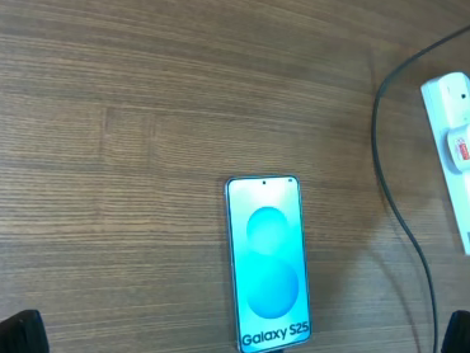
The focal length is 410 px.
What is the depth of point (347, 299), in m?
0.394
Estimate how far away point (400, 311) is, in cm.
42.3
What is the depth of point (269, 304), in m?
0.348
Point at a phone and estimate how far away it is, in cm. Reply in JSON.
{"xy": [264, 208], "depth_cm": 35.4}
